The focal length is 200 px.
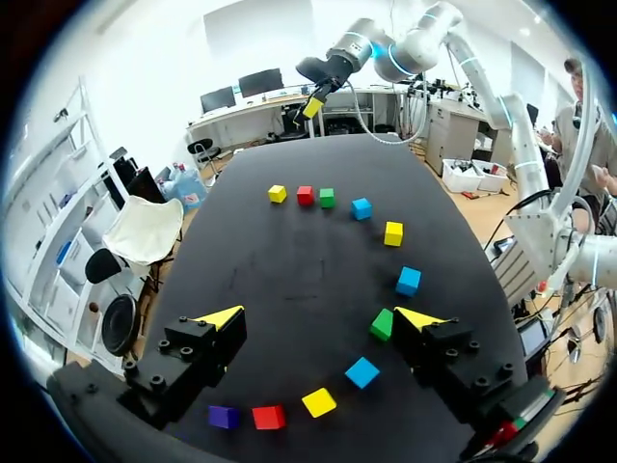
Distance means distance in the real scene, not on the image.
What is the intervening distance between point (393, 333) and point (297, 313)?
21.4 centimetres

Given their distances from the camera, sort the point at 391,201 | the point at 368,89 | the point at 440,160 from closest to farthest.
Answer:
1. the point at 391,201
2. the point at 440,160
3. the point at 368,89

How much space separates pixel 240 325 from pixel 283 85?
3175 millimetres

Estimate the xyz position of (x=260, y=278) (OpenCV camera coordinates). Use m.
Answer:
(-0.100, 0.074, 0.339)

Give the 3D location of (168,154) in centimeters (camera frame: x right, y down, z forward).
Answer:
(-189.7, -102.7, 190.2)

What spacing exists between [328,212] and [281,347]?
0.287 meters

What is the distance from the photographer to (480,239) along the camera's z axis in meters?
1.221

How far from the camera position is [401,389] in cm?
19.2

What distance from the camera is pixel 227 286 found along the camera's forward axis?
331 millimetres

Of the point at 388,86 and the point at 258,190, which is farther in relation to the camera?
the point at 388,86

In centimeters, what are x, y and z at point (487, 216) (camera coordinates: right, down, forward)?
(155.3, -17.7, 137.8)

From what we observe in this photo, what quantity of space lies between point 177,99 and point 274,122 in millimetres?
1598

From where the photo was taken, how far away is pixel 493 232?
4.065 feet

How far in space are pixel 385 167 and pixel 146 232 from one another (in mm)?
1496

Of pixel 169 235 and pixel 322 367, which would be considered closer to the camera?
pixel 322 367

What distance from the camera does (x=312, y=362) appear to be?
0.774 ft

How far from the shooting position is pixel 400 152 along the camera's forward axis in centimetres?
61.6

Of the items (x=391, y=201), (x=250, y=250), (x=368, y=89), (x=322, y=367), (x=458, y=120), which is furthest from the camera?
(x=368, y=89)

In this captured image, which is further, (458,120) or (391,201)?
(458,120)

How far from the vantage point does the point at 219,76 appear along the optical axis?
2138 mm

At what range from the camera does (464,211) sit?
1448 mm

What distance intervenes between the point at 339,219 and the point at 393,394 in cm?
33.7

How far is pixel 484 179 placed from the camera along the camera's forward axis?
1491 mm
